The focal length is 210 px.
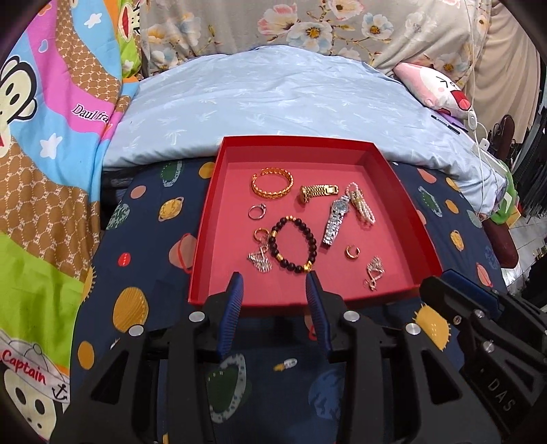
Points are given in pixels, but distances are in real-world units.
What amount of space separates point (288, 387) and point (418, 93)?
3.507 ft

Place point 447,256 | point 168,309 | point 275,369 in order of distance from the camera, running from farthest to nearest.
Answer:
point 447,256
point 168,309
point 275,369

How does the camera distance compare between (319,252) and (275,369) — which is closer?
(275,369)

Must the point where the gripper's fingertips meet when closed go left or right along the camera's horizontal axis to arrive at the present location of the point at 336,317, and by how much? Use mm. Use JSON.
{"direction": "right", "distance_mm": 26}

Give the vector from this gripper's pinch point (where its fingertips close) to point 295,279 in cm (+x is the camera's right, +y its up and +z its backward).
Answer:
(2.2, -2.4, -8.0)

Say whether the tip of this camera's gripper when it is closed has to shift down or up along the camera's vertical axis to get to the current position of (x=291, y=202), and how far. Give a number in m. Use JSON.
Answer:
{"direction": "up", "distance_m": 0.061}

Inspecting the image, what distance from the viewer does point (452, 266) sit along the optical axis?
8.55 inches

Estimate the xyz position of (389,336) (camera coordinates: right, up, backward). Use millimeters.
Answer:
(47, -46, -66)

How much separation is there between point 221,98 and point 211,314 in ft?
1.560

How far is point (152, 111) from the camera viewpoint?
376 mm

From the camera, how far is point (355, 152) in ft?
1.035

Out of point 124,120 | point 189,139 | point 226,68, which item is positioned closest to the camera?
point 189,139

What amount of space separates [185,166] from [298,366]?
32.0cm

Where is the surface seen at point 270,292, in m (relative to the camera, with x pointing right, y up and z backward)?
(-0.003, -0.069, -0.201)

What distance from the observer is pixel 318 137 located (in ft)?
0.971

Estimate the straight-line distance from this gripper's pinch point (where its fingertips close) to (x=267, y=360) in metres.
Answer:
0.093

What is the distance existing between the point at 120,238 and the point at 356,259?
0.305 meters

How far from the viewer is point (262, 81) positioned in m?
0.511

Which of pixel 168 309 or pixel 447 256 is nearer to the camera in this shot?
pixel 168 309

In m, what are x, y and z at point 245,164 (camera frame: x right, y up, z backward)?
(-0.045, 0.090, -0.319)

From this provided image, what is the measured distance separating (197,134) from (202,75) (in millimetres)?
459

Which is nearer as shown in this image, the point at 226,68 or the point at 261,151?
the point at 261,151

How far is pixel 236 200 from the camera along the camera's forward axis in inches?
10.79

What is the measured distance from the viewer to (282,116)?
0.361m

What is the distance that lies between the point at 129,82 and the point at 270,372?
2.771ft

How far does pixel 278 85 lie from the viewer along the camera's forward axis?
485mm

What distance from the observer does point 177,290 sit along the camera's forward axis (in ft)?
0.641
